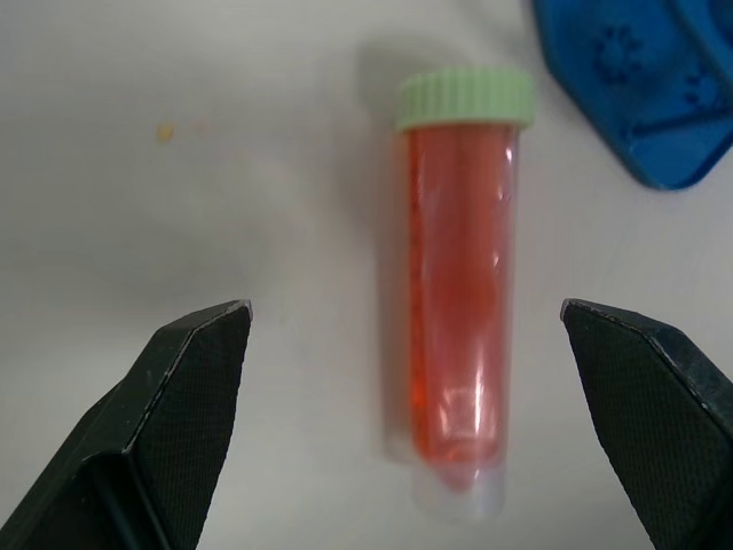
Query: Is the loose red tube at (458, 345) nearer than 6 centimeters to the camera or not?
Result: no
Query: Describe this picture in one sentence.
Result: A capped plastic tube that looks red lies on a pale surface between two dark gripper fingers, with part of a blue object at the top right.
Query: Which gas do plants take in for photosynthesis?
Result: Carbon dioxide
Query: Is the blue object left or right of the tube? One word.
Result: Right
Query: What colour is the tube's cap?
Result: The cap is light green.
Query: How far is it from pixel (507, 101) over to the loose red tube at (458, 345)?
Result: approx. 6.6 centimeters
